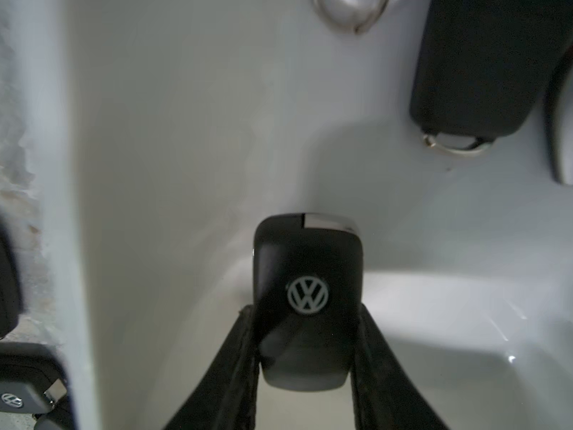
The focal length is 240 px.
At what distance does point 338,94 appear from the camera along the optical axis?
8.6 cm

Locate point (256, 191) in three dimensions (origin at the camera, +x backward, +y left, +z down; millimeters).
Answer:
(-101, 12, -9)

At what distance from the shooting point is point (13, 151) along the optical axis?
0.119 m

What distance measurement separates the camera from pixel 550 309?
3.82 inches

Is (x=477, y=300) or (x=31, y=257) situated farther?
(x=31, y=257)

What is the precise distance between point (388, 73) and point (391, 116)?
13 millimetres

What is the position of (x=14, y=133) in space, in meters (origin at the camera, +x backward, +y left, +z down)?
(-0.116, 0.122, -0.034)

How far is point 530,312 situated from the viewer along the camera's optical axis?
100 millimetres

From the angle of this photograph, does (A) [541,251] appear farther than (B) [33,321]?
No

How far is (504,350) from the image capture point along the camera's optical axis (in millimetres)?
109

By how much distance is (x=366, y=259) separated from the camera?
106 mm

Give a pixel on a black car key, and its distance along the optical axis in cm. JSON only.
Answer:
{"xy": [308, 298], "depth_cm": 7.8}

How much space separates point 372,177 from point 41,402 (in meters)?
0.228

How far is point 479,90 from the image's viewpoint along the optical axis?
71 millimetres

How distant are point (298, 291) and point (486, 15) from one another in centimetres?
9.3

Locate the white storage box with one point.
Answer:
[176, 149]

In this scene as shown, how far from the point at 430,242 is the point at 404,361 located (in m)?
0.063

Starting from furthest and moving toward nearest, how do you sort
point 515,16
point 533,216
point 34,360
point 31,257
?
point 34,360, point 31,257, point 533,216, point 515,16

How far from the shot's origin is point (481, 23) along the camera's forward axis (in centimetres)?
6.6
